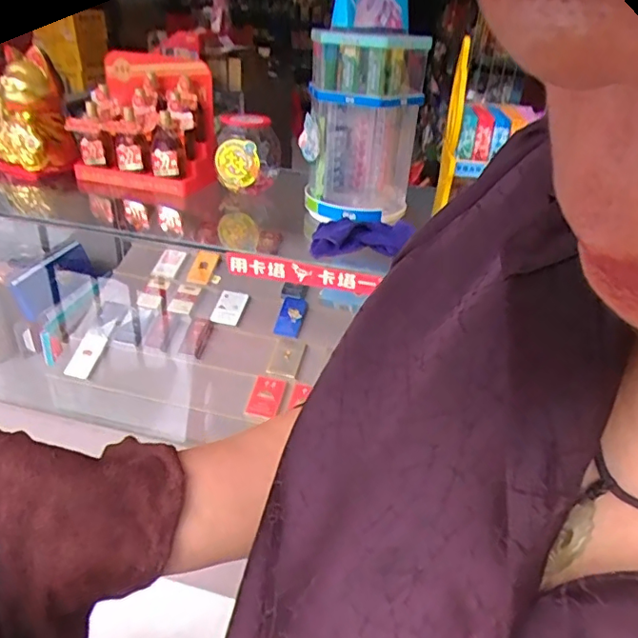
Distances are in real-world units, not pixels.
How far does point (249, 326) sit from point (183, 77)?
576mm

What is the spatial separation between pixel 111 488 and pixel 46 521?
35mm

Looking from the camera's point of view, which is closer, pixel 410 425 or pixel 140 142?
pixel 410 425

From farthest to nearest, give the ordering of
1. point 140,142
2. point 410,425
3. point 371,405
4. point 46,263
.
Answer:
point 46,263
point 140,142
point 371,405
point 410,425

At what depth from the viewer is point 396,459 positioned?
22.3cm

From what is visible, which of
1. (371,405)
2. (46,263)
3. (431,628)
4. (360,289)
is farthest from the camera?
(46,263)

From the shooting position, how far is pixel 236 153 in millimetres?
1157

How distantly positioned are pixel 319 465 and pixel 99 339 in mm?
1132

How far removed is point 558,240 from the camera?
173 millimetres

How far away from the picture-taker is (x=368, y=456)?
236 mm

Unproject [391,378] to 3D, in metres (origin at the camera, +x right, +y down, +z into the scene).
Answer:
(0.034, 0.028, 0.253)

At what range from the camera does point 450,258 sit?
0.272 m

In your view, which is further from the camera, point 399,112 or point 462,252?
point 399,112

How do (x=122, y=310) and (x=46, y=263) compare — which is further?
(x=46, y=263)

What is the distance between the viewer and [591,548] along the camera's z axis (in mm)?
158

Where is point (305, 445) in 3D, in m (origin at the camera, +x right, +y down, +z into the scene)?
(-0.007, 0.061, 0.261)

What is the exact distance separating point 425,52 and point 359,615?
1.013 metres

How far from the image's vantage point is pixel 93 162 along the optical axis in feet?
4.202

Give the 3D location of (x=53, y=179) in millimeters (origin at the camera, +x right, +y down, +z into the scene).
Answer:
(-657, -346, 1345)

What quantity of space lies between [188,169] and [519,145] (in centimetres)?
102.5

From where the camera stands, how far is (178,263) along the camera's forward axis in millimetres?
1490

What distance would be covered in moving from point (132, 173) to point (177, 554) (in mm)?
1061

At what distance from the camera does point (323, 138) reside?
1.040 meters
